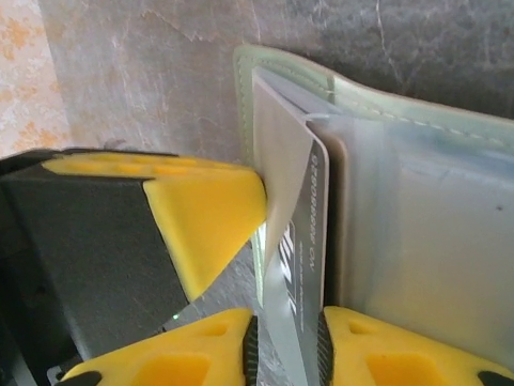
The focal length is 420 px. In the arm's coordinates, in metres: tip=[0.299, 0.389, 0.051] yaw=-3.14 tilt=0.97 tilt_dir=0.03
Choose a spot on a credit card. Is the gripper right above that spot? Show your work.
Credit card: pixel (298, 241)
Going straight down, the gripper lands at: (328, 303)
Gap right in the image ≈ -0.017 m
Gap up in the image ≈ 0.007 m
Image right, in the arm's axes = (cos(yaw), sin(yaw)) = (cos(-3.14), sin(-3.14)) = (-1.000, -0.002)
Image up, in the arm's axes = (-sin(yaw), cos(yaw)) = (0.002, -1.000)
Move = gap right · image right + gap up · image up = -0.017 · (-1.000, -0.002) + 0.007 · (0.002, -1.000) = (0.017, -0.007) m
Goal = tip + move = (0.299, 0.389) + (0.017, -0.007) = (0.316, 0.382) m
Length of the move = √(0.017² + (-0.007)²) = 0.018 m
Lined up (within 0.02 m)? 0.018 < 0.02, so yes
